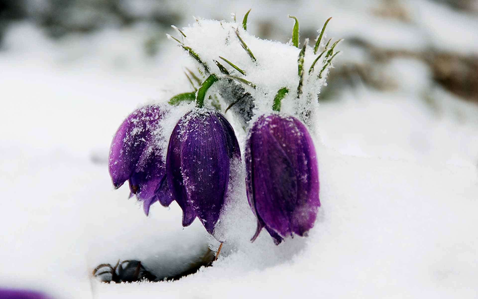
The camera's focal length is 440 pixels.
**camera to the narrow green leaf blade at 321,36 distance pls
(Unit: cm) Round it. Write numbers in words.**
thirteen centimetres

**If I drew a straight line from the narrow green leaf blade at 321,36 to the green leaf at 301,68, how long would it be, in cm? Round it. Write numbers in words.**
two centimetres

